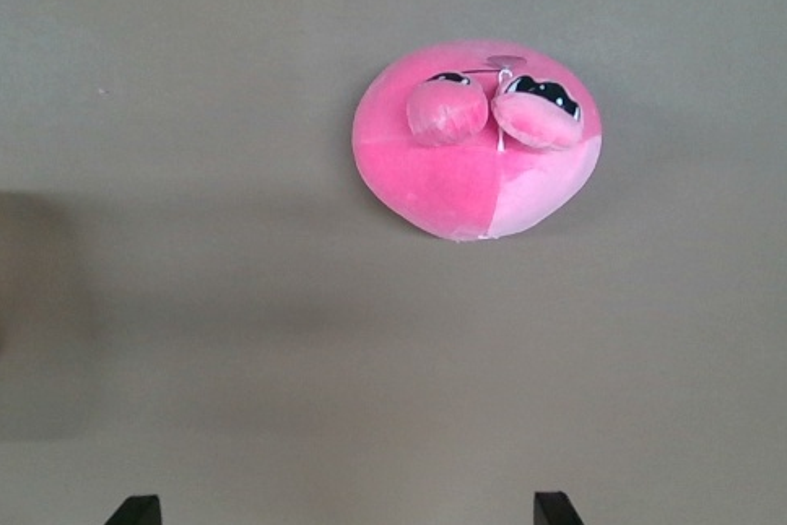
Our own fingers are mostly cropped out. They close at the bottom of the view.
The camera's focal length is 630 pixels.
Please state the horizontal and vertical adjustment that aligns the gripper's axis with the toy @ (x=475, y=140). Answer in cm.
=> 6.8 cm right, then 11.7 cm up
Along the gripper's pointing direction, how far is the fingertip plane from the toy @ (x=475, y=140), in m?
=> 0.256 m
